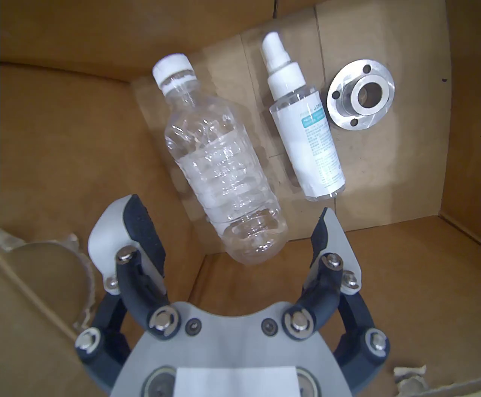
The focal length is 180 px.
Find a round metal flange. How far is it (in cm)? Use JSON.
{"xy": [363, 99], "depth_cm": 15.6}
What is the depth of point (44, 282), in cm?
8.2
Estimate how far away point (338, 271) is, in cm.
7.7
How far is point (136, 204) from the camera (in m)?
0.106
